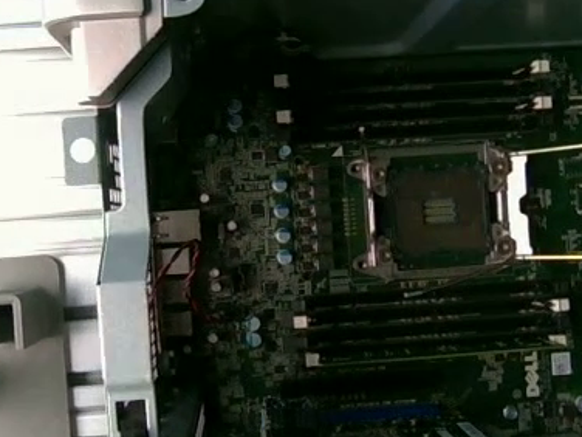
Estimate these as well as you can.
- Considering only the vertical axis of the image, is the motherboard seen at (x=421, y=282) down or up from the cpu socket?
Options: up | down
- down
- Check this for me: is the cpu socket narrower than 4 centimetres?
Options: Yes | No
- No
